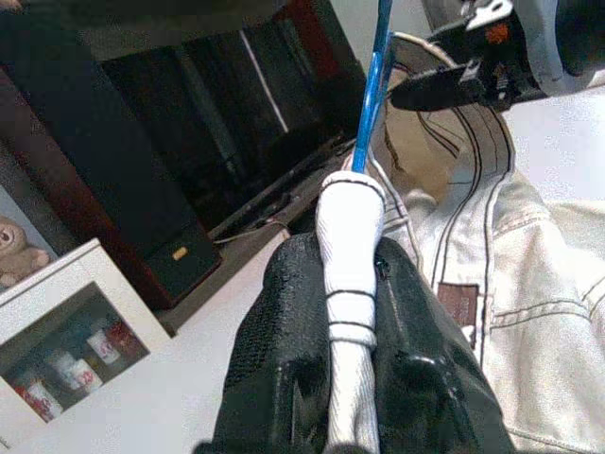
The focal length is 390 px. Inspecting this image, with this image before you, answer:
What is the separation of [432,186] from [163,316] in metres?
0.95

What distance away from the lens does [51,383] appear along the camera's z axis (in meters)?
0.86

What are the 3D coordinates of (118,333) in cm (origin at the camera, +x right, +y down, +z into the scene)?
(-47.2, 26.9, 96.6)

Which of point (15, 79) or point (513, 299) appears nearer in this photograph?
point (513, 299)

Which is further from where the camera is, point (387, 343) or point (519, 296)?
point (519, 296)

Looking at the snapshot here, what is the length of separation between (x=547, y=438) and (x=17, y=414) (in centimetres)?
98.6

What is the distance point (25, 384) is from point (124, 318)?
227 millimetres

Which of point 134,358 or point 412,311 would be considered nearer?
point 412,311

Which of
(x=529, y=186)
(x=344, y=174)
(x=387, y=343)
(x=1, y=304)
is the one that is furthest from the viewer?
(x=1, y=304)

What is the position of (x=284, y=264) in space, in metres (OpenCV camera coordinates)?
(-0.004, 0.007, 0.073)

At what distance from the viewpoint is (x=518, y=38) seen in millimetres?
208

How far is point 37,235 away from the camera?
113.6 cm

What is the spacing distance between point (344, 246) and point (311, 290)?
0.040ft

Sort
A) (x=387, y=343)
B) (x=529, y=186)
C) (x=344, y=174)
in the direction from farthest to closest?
(x=529, y=186) → (x=344, y=174) → (x=387, y=343)

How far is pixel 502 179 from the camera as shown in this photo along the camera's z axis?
0.26 metres

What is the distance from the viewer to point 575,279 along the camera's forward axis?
230 mm

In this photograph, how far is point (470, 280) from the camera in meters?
0.24

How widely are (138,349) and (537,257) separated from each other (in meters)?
0.97

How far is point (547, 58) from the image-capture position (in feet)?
0.67

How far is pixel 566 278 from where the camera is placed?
0.23 metres

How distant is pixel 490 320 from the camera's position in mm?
227

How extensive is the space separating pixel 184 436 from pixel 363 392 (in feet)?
1.19

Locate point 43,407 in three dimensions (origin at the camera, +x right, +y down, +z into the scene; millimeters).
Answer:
(-575, 394, 837)
